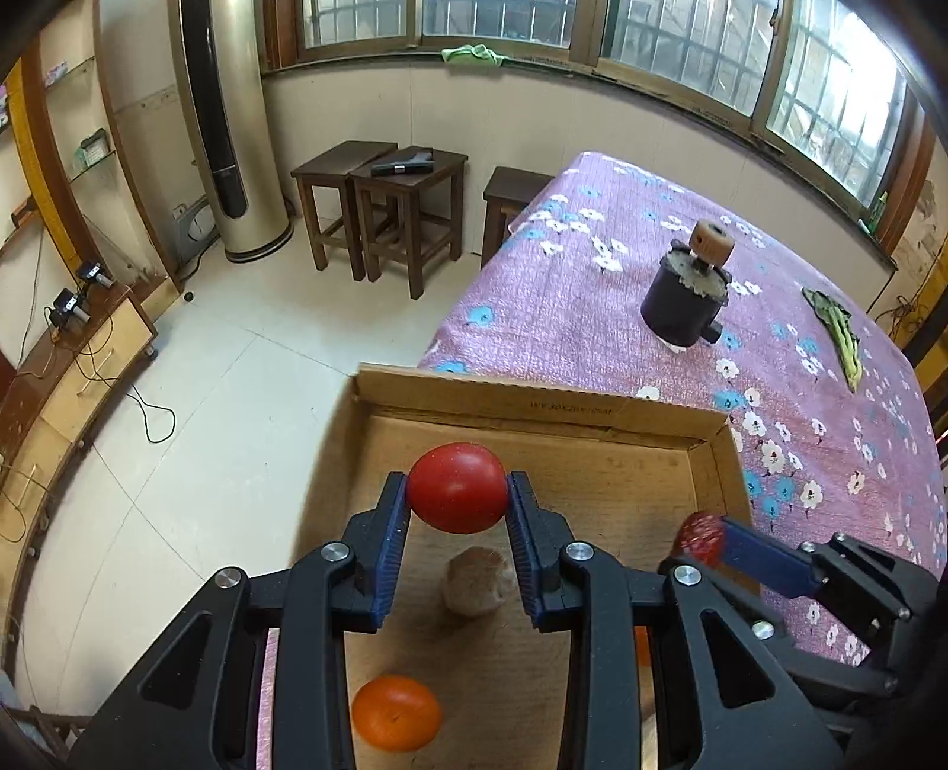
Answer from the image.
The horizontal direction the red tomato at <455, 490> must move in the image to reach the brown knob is right.
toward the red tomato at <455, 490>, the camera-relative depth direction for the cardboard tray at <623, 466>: closer
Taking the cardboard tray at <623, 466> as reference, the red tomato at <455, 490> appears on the left side in the photo.
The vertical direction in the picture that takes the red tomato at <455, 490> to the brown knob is up.
